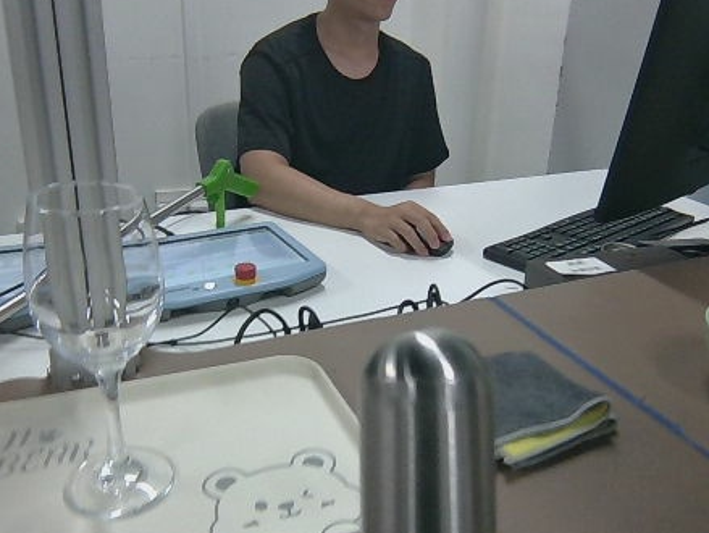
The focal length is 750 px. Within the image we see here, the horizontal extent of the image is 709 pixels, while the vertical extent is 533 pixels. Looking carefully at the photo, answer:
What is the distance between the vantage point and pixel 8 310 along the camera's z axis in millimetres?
901

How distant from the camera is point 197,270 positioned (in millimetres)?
1072

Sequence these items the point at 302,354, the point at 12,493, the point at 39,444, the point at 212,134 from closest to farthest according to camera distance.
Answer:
the point at 12,493 → the point at 39,444 → the point at 302,354 → the point at 212,134

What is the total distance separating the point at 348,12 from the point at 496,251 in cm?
63.2

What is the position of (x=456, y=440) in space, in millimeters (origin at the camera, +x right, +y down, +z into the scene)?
(15, 25, 106)

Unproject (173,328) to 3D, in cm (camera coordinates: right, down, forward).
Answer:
(-22.4, 7.7, 93.6)

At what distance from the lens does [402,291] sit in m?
1.07

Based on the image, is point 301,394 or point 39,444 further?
point 301,394

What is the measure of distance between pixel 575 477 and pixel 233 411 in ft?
0.86

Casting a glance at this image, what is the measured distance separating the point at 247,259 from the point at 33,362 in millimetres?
347

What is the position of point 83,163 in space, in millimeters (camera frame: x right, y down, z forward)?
(-196, -74, 554)

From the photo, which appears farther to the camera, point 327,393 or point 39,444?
point 327,393

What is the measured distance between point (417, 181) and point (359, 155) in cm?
19.0

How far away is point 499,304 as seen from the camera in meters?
0.79

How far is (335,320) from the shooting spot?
946 mm

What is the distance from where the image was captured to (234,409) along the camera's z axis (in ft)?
1.93

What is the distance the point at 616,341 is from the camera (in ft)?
2.34

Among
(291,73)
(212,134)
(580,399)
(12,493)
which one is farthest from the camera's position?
(212,134)

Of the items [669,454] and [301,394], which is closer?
[669,454]

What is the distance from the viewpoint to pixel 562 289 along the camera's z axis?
826 millimetres

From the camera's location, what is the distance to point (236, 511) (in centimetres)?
47.7

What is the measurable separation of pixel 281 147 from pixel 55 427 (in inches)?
38.63

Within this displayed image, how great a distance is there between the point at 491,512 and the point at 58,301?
0.36m
